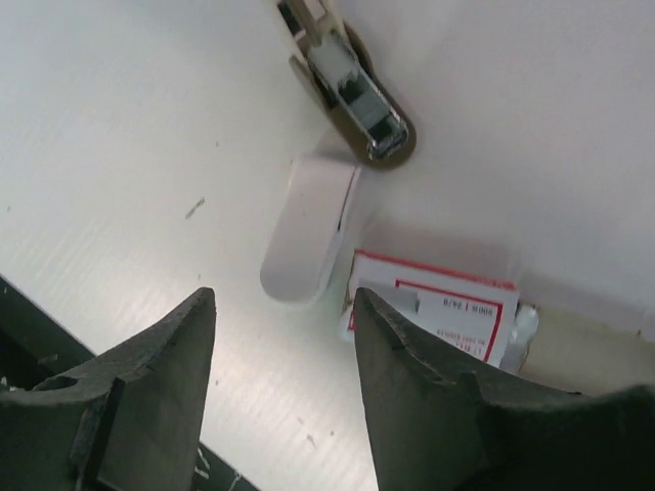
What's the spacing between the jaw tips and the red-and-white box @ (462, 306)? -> ~3.0 inches.
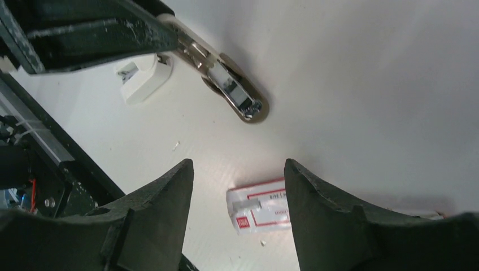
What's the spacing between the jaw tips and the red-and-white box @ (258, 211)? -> ~2.5 inches.
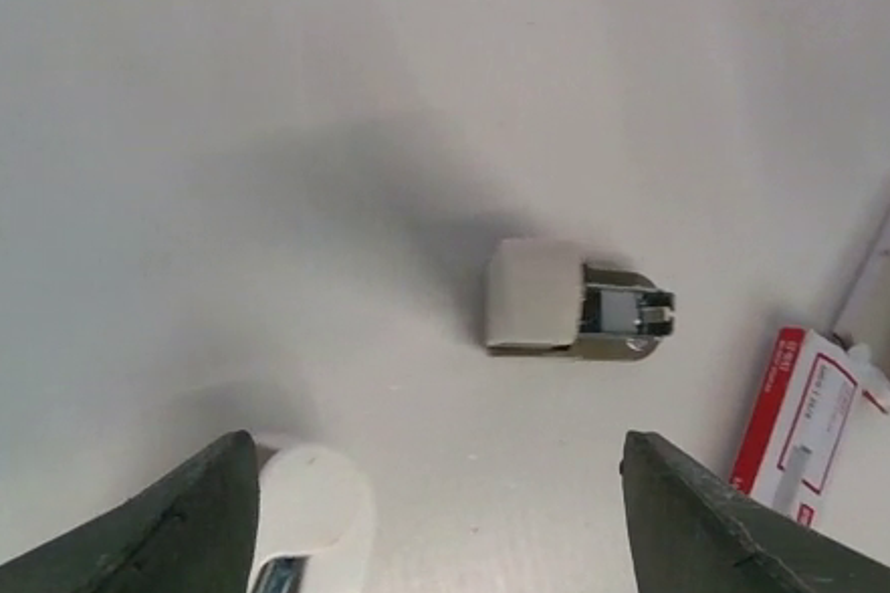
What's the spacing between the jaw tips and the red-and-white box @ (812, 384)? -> ~7.2 inches.
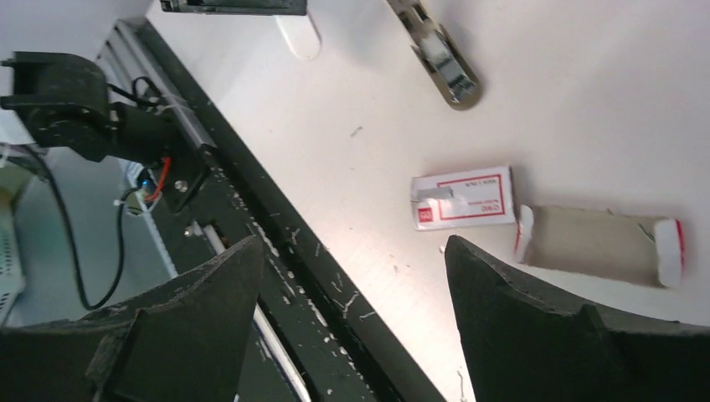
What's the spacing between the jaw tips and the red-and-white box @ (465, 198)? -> ~4.5 inches.
